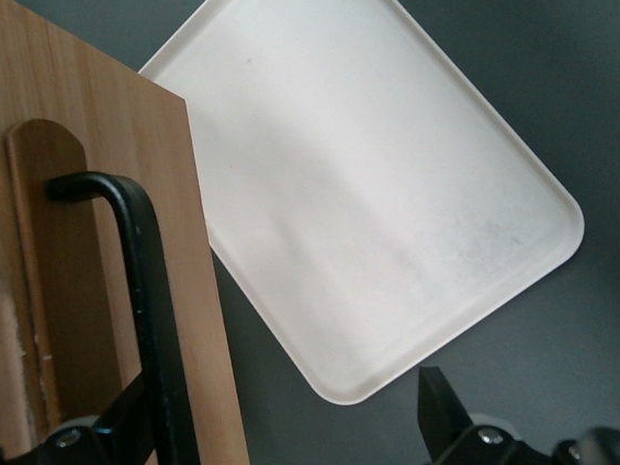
the surface at (361, 4) / the handle at (145, 285) distance:
0.347 meters.
far object the surface at (251, 351) vs the handle at (145, 285):
The surface at (251, 351).
nearest pick (the surface at (361, 4), the surface at (103, 457)):
The surface at (103, 457).
the surface at (179, 237) depth estimate:
0.216 meters.
distance from camera to the surface at (99, 60):
0.188 meters.
the surface at (248, 250) depth (from camera):
0.410 meters.
depth reading for the surface at (441, 270):
0.362 meters.
